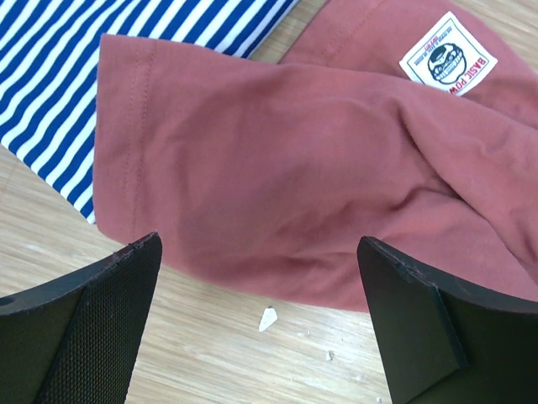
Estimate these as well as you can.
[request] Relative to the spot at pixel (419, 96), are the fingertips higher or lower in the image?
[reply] lower
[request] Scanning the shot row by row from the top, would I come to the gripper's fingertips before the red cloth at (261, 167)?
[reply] no
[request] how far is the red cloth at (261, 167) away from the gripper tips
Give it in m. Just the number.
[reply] 0.051
